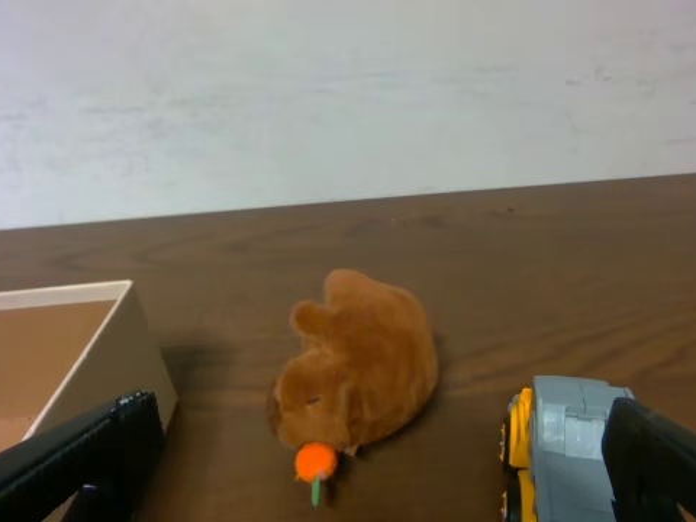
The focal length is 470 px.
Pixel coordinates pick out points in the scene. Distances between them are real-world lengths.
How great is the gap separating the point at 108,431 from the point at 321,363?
18.2cm

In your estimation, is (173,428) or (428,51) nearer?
(173,428)

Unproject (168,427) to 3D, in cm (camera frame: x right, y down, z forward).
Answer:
(-12.0, 11.2, 32.4)

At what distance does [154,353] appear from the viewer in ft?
1.041

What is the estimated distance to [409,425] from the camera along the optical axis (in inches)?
11.88

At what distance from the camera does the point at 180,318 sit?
1.419 feet

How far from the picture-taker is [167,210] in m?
0.628

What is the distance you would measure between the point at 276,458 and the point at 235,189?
398 millimetres

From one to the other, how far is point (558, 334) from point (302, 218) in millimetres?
340

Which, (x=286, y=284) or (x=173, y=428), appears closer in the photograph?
(x=173, y=428)

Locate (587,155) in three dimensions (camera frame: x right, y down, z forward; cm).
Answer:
(31.4, -13.7, 59.4)

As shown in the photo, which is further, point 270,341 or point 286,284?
point 286,284

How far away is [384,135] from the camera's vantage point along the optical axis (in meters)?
0.579

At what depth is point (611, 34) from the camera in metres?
0.521

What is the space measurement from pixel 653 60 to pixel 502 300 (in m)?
0.379

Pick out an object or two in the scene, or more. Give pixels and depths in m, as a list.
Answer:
- plush [361,361]: 0.262 m
- pale wall [350,87]: 0.550 m

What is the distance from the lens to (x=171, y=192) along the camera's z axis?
0.615 m

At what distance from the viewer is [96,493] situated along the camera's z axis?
8.1 centimetres
